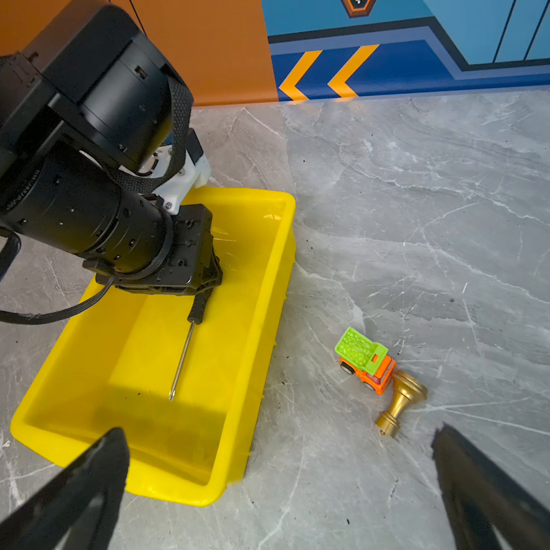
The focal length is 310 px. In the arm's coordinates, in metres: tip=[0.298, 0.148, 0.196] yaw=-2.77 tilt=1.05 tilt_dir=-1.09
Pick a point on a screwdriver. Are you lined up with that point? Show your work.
Screwdriver: at (184, 353)
Going straight down, the gripper lands at: (328, 472)
Offset right in the picture ≈ -0.136 m
Offset up in the picture ≈ 0.096 m
Picture right, in the arm's axes = (cos(yaw), sin(yaw)) = (cos(-2.77), sin(-2.77)) = (-0.932, -0.363)
Picture up, in the arm's axes = (-sin(yaw), cos(yaw)) = (0.363, -0.932)
Move = offset right × picture right + offset up × picture up = -0.136 × (-0.932, -0.363) + 0.096 × (0.363, -0.932) = (0.162, -0.040) m
Target = tip + move = (0.298, 0.148) + (0.162, -0.040) = (0.460, 0.108) m
Length of the move = √(0.162² + (-0.040)²) = 0.167 m
Lined up (within 0.02 m)? 0.167 ≥ 0.02, so no
